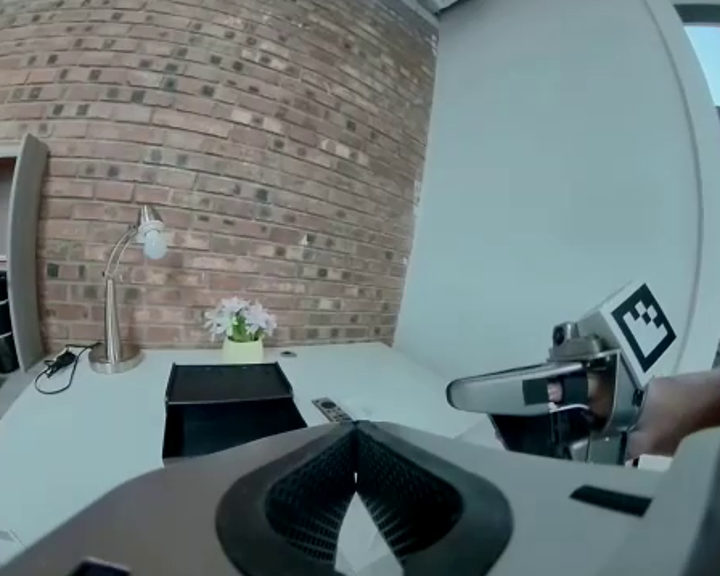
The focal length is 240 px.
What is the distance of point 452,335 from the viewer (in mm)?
947

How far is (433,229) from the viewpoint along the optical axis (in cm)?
107.1

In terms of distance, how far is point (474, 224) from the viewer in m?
0.907

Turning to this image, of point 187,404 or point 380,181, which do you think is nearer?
point 187,404

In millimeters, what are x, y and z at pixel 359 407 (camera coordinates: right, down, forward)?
(-1, 302, 569)

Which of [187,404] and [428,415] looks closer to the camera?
[187,404]

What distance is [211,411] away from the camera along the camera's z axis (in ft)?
1.238

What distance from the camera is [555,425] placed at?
15.2 cm

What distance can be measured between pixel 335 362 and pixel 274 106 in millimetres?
902

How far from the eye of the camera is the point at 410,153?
1.061 meters

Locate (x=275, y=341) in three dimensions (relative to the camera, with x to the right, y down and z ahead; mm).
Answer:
(-310, 196, 847)

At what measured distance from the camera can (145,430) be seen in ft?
1.028

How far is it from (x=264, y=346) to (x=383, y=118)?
105.3 cm

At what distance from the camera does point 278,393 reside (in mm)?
451

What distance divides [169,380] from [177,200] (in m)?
0.520

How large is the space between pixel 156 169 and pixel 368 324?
3.190ft

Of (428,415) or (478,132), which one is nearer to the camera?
(428,415)

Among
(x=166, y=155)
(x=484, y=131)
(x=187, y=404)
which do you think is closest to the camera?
(x=187, y=404)

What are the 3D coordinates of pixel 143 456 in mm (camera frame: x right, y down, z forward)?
(-356, 271, 260)

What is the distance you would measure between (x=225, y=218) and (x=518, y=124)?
1.097 metres

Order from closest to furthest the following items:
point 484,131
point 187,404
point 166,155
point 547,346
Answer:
1. point 187,404
2. point 166,155
3. point 547,346
4. point 484,131

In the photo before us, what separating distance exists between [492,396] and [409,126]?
1.215 meters

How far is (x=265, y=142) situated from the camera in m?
0.708
